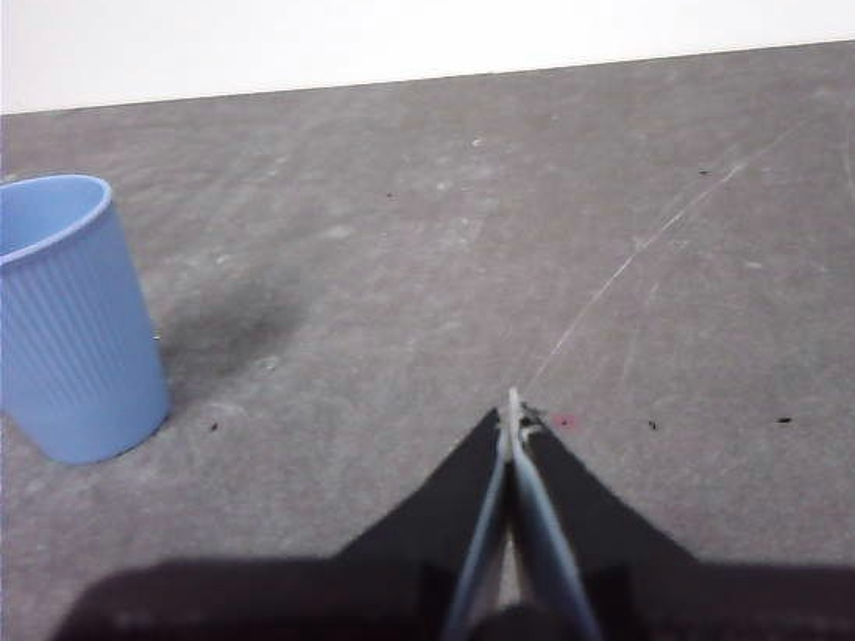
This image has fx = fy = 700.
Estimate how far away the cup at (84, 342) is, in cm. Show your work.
Actual span ≈ 12.1 cm
Endpoints: (84, 177), (84, 462)
Apparent span = 462 − 177 = 285 px
Distance = focal length × actual span / apparent span = 700 × 12.1 / 285 = 29.7 cm
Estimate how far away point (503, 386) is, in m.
0.32
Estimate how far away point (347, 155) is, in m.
0.57
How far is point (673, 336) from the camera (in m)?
0.34
